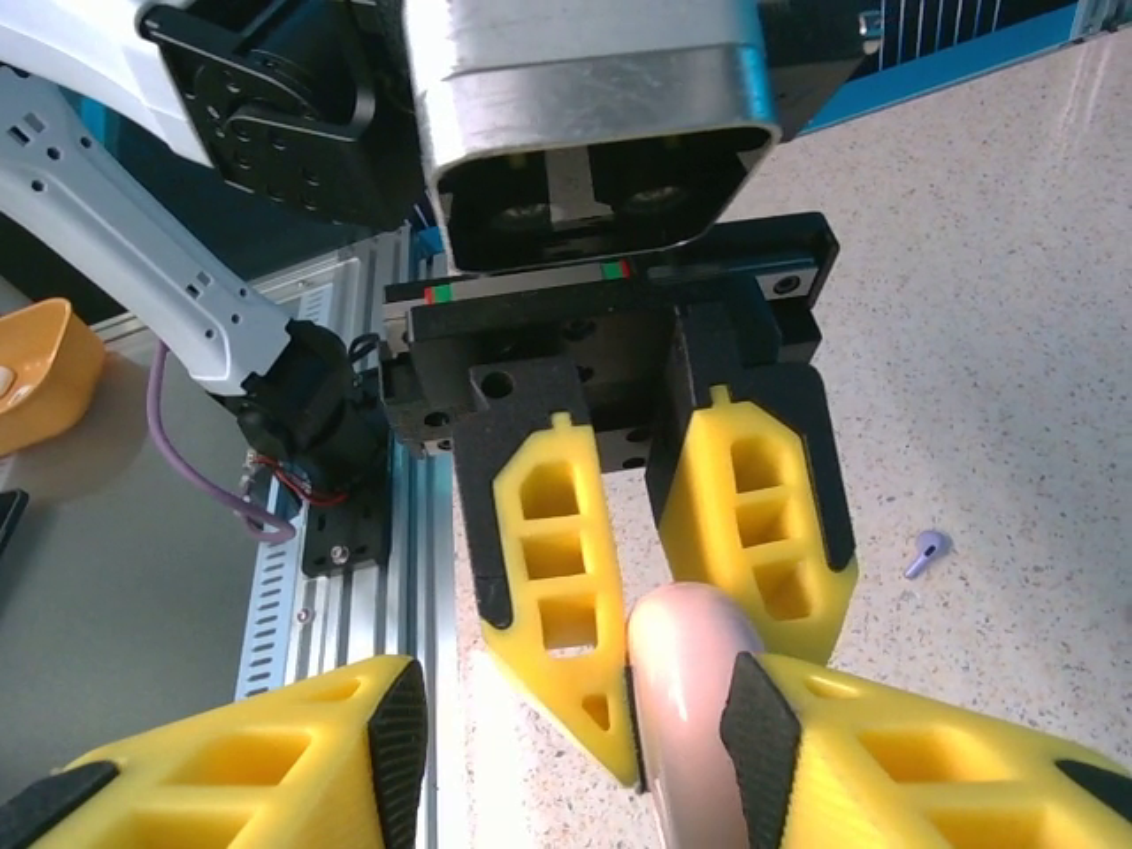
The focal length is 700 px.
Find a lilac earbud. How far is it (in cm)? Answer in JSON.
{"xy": [933, 543], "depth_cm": 40.2}
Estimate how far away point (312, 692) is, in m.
0.078
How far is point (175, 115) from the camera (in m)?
0.226
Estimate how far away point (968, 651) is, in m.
0.374
